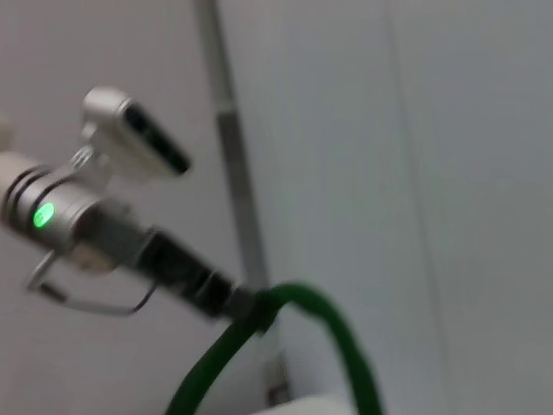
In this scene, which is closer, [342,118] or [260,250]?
[342,118]

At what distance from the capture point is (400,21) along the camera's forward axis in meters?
0.628

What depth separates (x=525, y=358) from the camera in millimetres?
562

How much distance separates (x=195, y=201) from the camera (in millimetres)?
1033

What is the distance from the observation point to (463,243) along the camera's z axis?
1.976ft

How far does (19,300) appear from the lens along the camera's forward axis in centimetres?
88.8

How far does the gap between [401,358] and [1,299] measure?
487mm

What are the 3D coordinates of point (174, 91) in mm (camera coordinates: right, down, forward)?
(-146, -167, 1026)

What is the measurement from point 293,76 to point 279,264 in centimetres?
26.3

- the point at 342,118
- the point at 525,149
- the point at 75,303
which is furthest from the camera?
the point at 75,303

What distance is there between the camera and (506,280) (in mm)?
563

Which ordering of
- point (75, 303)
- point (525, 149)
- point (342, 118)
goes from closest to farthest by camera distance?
point (525, 149), point (342, 118), point (75, 303)

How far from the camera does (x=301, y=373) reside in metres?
1.006

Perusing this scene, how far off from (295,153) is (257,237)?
0.667 feet

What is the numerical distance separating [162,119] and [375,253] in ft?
1.394

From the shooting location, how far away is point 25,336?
889mm

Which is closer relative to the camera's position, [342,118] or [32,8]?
[342,118]

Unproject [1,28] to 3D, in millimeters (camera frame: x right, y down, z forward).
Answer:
(-349, -228, 931)

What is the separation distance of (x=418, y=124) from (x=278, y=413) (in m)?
0.497

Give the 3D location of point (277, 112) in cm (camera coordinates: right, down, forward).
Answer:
(0.1, -11.9, 88.5)

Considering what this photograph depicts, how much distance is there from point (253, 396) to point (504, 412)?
1.636ft

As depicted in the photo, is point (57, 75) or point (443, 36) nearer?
point (443, 36)

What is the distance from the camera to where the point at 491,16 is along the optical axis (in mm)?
529
